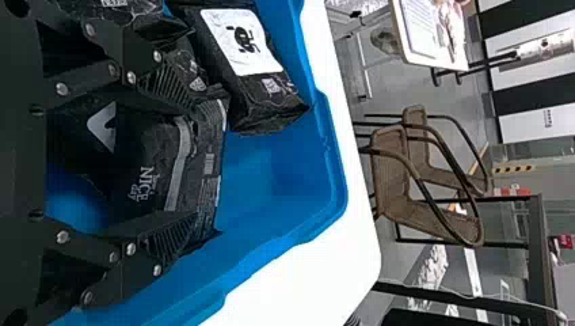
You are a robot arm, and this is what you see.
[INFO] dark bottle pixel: not in this picture
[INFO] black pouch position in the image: <139, 160>
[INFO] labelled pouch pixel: <267, 86>
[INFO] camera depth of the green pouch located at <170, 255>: not in view
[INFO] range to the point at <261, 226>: 10.0 inches
